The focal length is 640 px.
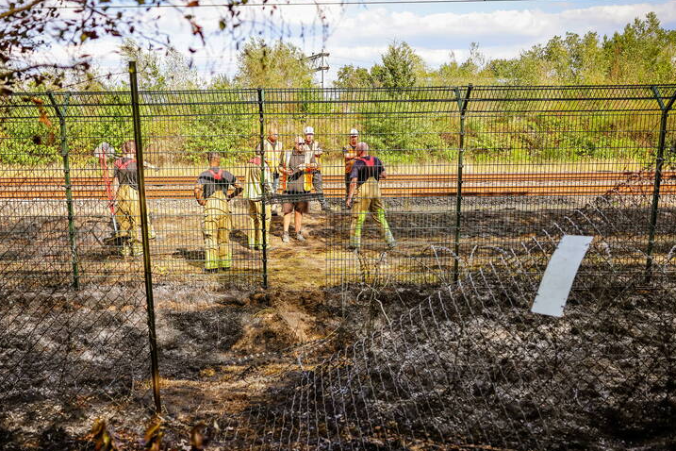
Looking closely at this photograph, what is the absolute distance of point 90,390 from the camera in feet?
18.6

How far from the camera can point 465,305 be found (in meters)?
8.40

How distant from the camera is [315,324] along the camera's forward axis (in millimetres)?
7760

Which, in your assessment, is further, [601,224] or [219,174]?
[601,224]

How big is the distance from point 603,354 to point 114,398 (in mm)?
4707

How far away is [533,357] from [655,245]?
560 cm

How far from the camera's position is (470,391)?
563cm

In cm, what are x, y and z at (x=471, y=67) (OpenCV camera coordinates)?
(913, -1081, 4500)

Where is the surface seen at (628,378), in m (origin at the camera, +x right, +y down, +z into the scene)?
(2.53, 1.35, 5.69)

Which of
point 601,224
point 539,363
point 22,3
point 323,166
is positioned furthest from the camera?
point 601,224

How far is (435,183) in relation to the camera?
1080 cm

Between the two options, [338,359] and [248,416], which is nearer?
[248,416]

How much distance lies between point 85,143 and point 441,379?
6.52 m

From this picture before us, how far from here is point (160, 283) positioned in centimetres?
914

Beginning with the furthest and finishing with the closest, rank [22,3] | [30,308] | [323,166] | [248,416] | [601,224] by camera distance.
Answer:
[601,224] → [323,166] → [30,308] → [248,416] → [22,3]

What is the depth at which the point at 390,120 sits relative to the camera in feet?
31.6

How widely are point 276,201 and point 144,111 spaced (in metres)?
2.29

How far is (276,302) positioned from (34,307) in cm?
324

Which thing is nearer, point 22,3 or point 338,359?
point 22,3

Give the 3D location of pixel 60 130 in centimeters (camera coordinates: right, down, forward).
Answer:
(-394, -135, 886)

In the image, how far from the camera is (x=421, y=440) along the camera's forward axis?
4.74 meters

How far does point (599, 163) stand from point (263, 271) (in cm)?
486

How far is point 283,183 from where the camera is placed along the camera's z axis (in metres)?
11.2
